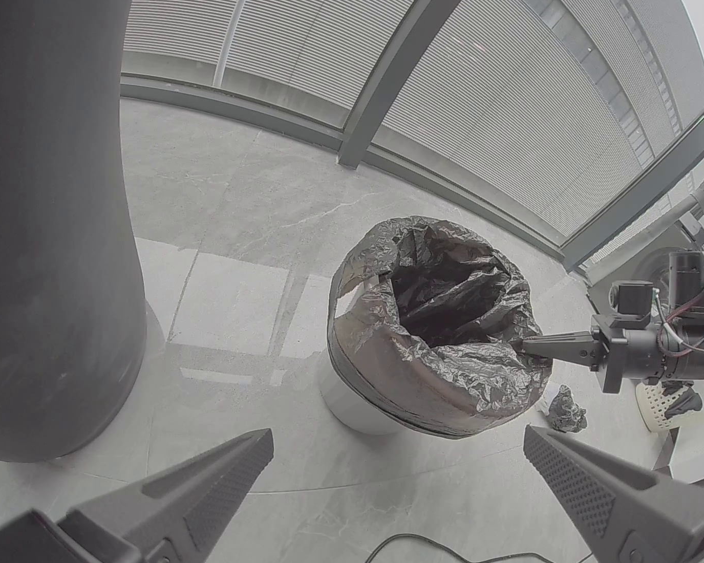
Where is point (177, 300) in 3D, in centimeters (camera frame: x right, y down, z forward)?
(-27.4, 2.6, 38.4)

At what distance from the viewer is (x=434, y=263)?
1.053 feet

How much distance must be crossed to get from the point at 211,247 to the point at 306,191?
0.974ft

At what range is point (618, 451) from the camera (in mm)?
550

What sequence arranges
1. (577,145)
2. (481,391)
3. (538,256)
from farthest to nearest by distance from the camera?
(538,256) > (577,145) > (481,391)

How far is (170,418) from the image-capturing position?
0.290 metres

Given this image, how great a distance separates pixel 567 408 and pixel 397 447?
459 millimetres

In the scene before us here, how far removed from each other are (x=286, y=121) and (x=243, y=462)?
3.029ft

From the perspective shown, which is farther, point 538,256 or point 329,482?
point 538,256

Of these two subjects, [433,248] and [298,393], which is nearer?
[433,248]

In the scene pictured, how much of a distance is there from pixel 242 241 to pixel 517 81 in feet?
3.317

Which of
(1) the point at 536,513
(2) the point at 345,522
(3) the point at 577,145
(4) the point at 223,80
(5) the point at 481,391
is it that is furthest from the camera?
(3) the point at 577,145

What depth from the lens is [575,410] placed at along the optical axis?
1.504 feet

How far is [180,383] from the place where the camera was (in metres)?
0.321

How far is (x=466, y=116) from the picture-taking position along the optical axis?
0.814 m

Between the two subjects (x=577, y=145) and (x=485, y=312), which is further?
(x=577, y=145)

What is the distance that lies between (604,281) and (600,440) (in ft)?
3.725

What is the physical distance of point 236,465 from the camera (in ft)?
0.231

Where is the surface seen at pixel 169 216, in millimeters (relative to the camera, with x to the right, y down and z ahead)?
(-350, -126, 460)

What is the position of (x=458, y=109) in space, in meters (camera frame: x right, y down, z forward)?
(0.353, -0.618, 0.797)

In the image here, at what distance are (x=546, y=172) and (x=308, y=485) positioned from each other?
4.614ft

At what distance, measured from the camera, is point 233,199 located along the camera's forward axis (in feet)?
1.803

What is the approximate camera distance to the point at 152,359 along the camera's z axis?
322 mm
